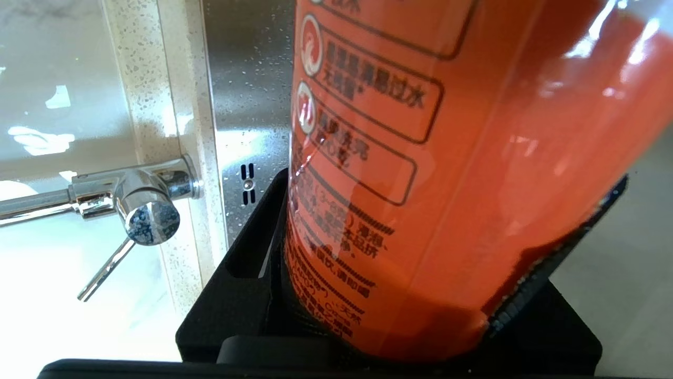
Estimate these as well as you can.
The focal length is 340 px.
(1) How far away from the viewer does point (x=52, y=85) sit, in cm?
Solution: Approximately 32.5 cm
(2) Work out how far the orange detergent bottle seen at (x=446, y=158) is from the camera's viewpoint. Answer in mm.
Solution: Approximately 46 mm
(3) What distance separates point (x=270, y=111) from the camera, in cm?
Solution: Approximately 36.5 cm
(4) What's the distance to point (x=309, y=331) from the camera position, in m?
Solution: Approximately 0.075 m
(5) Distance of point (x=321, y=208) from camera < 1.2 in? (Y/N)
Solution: N
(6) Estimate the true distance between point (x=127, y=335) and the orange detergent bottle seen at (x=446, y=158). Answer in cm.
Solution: Approximately 58.2 cm
